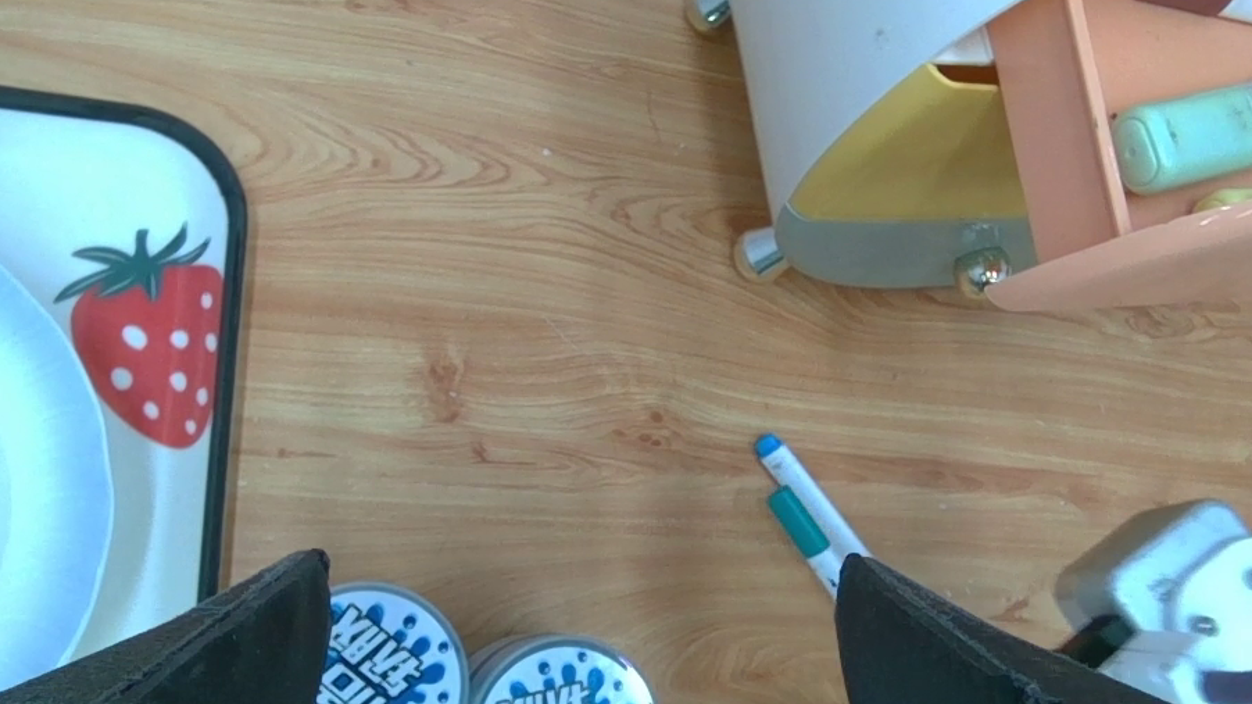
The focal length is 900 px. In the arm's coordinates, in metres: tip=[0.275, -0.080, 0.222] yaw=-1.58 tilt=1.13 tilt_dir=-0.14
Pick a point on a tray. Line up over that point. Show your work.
Tray: pixel (47, 174)
Where the gripper would land: (462, 627)
Error right in the image ≈ -0.157 m
Error up in the image ≈ 0.166 m
Image right, in the arm's axes = (cos(yaw), sin(yaw)) = (cos(-1.58), sin(-1.58)) = (-0.009, -1.000)
Image up, in the arm's axes = (-sin(yaw), cos(yaw)) = (1.000, -0.009)
Move = error right × image right + error up × image up = -0.157 × (-0.009, -1.000) + 0.166 × (1.000, -0.009) = (0.167, 0.156) m
Goal = tip + move = (0.275, -0.080) + (0.167, 0.156) = (0.442, 0.076) m
Length of the move = √(0.167² + 0.156²) = 0.229 m
Lined up before the move (within 0.02 m)? 0.229 ≥ 0.02, so no
